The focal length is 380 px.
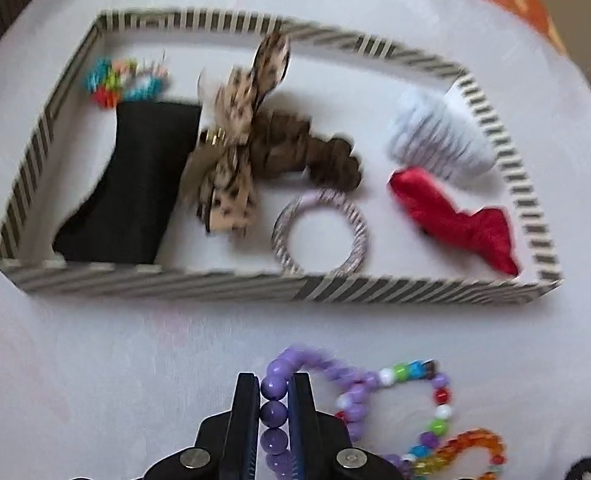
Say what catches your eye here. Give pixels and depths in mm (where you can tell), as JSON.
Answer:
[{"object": "striped box", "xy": [214, 287], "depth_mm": 166}, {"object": "purple bead bracelet", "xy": [312, 362]}]

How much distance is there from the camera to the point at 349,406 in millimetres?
167

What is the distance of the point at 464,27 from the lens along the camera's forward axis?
14.23 inches

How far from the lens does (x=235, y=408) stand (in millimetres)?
94

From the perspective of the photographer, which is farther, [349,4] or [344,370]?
[349,4]

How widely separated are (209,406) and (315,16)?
334 mm

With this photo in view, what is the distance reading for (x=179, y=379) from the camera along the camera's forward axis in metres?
0.160

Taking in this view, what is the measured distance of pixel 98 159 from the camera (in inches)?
8.10

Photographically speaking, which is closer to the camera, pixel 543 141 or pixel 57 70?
pixel 57 70

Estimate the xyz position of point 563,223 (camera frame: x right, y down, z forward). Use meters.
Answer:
(0.261, -0.024, 0.304)

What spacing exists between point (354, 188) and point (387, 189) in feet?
0.082

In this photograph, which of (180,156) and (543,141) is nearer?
(180,156)

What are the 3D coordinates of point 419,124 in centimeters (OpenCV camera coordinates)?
(8.2, -7.9, 23.6)

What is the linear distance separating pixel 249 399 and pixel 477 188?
256mm

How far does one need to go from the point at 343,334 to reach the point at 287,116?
13.6 cm

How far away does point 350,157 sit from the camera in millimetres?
235

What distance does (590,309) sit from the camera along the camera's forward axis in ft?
0.861

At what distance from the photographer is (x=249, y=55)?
0.942 ft
